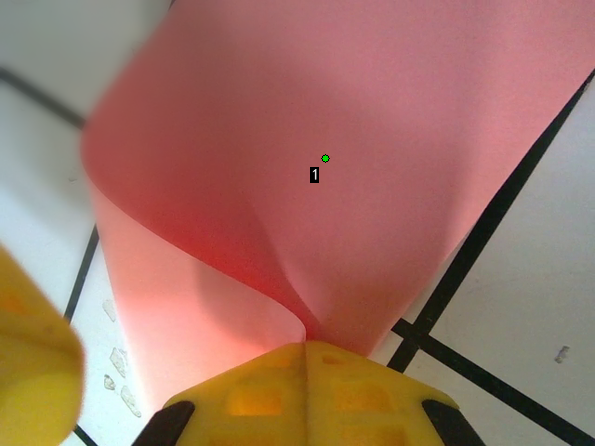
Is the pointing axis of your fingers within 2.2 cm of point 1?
no
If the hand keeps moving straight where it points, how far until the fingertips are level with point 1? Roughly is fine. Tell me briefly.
Still 2 cm.
